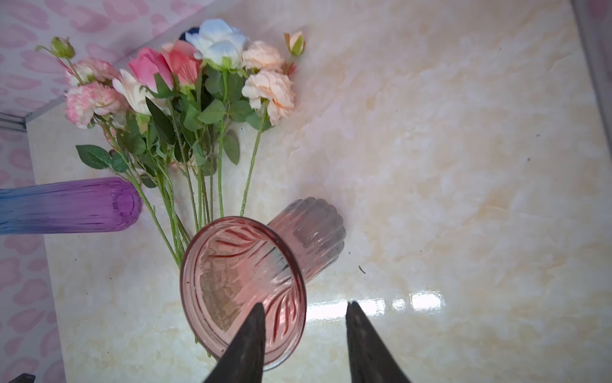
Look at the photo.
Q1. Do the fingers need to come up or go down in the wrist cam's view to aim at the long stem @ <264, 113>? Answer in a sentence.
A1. Judging by the wrist camera, the tool tip reaches alignment with the long stem @ <264, 113> by moving up.

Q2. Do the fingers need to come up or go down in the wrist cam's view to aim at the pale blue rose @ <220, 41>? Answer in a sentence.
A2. Judging by the wrist camera, the tool tip reaches alignment with the pale blue rose @ <220, 41> by moving up.

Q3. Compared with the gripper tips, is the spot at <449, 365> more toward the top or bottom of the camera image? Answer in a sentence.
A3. The spot at <449, 365> is nearer the bottom of the camera image than the gripper tips.

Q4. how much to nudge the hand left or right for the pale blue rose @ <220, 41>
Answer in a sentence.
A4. For the fingers to line up with the pale blue rose @ <220, 41>, the hand should shift 11.3 cm to the left.

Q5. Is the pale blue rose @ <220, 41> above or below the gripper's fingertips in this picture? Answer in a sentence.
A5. The pale blue rose @ <220, 41> appears above the gripper's fingertips in the picture.

